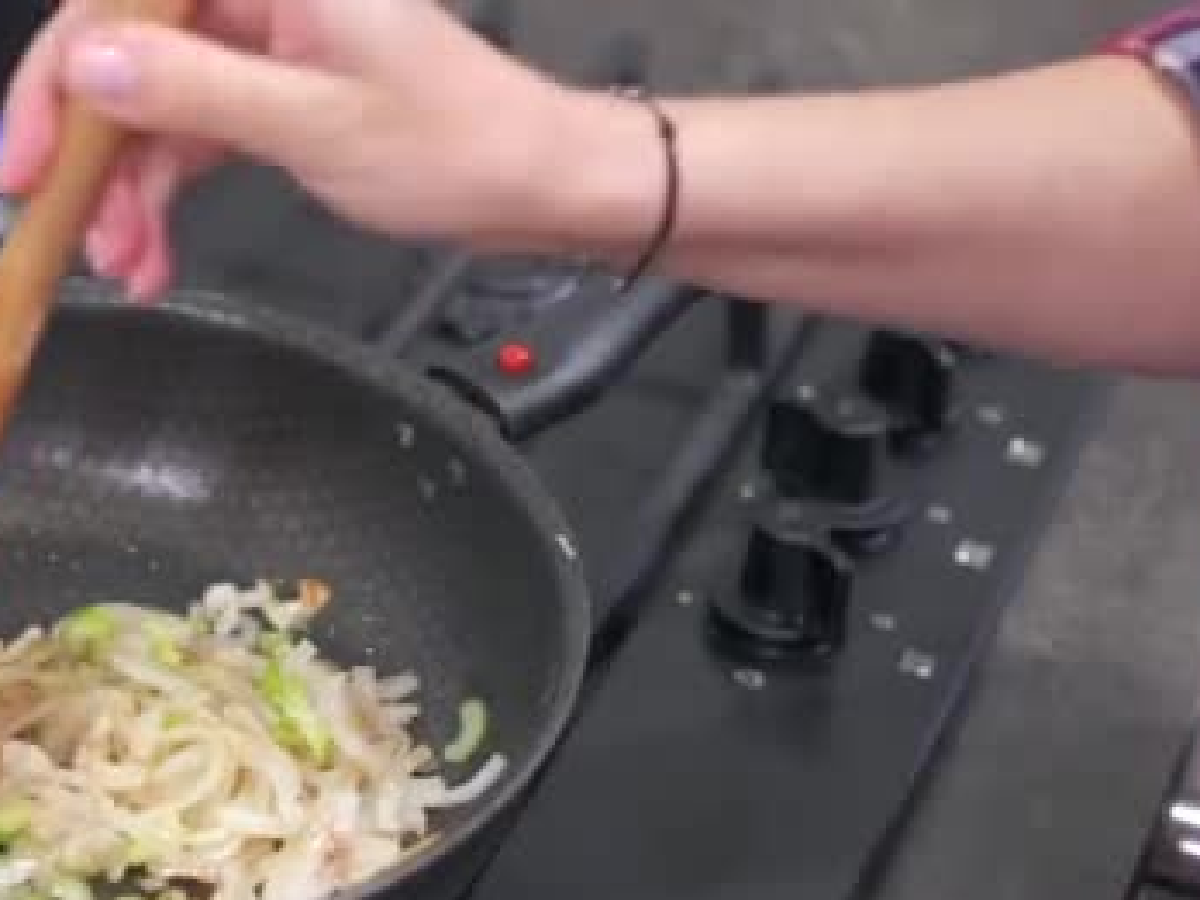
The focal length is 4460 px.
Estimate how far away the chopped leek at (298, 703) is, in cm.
114.1
